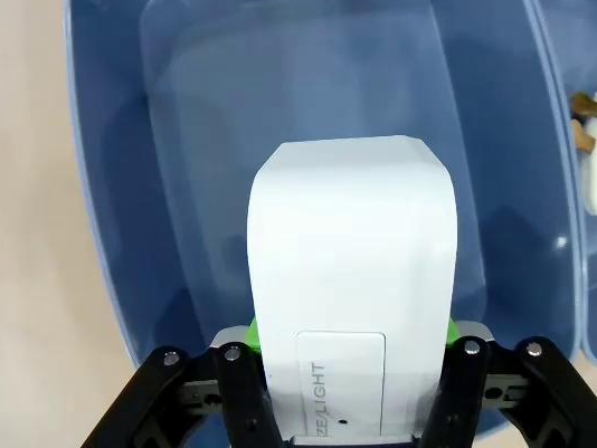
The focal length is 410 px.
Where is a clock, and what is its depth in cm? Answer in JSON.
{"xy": [351, 248], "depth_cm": 8.5}
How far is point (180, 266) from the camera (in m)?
0.220
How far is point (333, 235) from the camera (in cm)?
8.5
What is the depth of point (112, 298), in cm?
13.4
